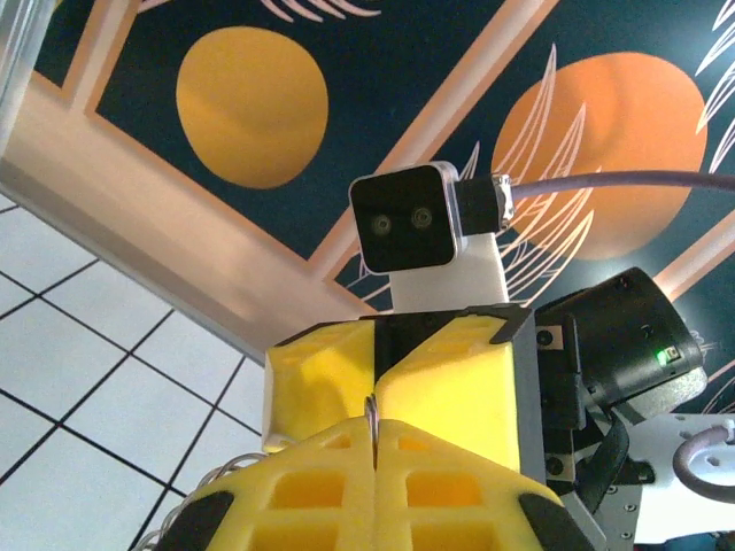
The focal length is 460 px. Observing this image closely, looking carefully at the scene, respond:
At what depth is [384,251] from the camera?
194mm

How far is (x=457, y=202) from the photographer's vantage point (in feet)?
0.603

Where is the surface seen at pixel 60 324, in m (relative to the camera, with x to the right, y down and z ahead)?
(-0.287, 0.044, 0.424)

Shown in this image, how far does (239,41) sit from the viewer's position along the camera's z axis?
19.30 inches

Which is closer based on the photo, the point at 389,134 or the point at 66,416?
the point at 66,416

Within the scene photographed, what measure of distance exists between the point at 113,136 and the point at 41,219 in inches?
5.02

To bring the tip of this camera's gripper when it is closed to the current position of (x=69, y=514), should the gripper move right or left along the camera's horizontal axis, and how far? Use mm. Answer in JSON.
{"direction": "left", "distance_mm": 211}

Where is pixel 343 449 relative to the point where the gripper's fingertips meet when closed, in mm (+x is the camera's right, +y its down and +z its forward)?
(-5, -4, -15)

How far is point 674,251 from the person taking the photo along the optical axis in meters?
0.543

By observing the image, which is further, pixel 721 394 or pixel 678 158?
pixel 721 394

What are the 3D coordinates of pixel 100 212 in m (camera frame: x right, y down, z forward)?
(-0.346, -0.085, 0.589)

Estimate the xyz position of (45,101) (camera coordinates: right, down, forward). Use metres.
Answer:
(-0.381, -0.210, 0.535)

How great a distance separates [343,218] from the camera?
22.20 inches

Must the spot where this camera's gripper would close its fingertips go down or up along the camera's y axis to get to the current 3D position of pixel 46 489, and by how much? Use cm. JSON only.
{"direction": "down", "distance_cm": 11.7}

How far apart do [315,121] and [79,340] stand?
0.332m

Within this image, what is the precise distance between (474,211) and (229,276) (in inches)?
19.14

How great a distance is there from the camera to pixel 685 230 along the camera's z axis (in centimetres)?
53.0

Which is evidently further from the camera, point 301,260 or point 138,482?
point 301,260

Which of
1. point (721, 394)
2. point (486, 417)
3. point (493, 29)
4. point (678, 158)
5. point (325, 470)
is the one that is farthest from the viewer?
point (721, 394)

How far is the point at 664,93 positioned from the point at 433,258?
444 millimetres

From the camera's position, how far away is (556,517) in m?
0.059

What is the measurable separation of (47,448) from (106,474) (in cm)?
4.7

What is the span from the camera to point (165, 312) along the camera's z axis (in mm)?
521

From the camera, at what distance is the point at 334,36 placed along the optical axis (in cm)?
47.9

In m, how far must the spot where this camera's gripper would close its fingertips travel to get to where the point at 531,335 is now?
0.067

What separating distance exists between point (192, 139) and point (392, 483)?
21.80 inches

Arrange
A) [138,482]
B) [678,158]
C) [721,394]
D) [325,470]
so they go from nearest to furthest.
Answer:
[325,470]
[138,482]
[678,158]
[721,394]
